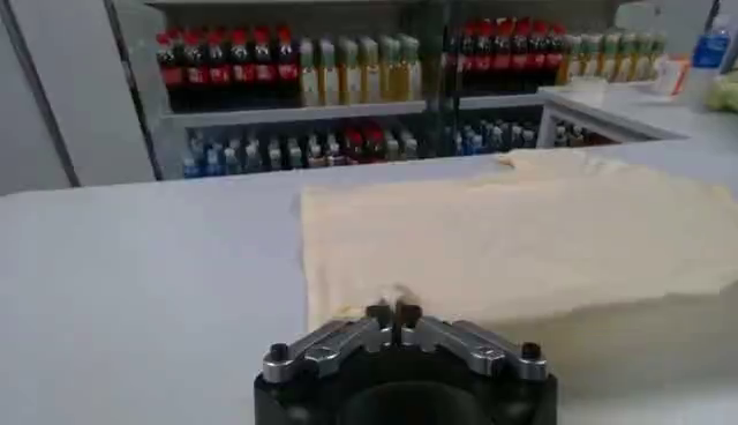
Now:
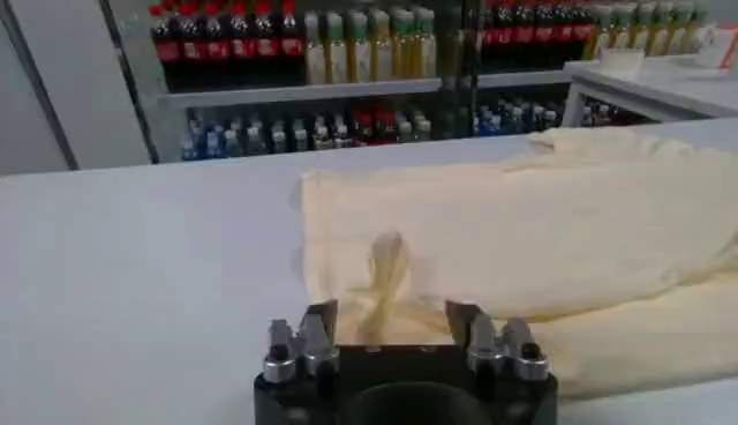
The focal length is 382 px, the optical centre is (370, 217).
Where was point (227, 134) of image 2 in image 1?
[226, 152]
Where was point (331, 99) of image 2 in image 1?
[324, 120]
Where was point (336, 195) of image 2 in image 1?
[330, 207]
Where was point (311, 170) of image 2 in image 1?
[307, 187]
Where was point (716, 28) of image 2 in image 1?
[668, 59]
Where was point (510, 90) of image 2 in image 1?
[490, 112]
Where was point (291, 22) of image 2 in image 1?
[287, 49]
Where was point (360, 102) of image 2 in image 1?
[351, 122]
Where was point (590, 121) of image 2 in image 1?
[565, 140]
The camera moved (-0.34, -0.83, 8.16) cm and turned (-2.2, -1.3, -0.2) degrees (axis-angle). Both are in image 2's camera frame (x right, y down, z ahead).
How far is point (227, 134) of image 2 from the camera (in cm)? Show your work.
Same point in image 1: (226, 152)
Lens distortion: small
With the camera's turn undone = (226, 152) rotated by (2.2, 1.3, 0.2) degrees = (235, 137)
Shift in x = 235 - 227 = 8 px, too small to triangulate
Depth by eye ≈ 124.3 cm
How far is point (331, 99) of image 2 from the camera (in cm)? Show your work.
Same point in image 1: (324, 120)
Lens distortion: small
With the camera's turn undone = (324, 120) rotated by (2.2, 1.3, 0.2) degrees = (333, 104)
Shift in y = 104 - 99 = 5 px, too small to triangulate
Depth by eye ≈ 143.7 cm
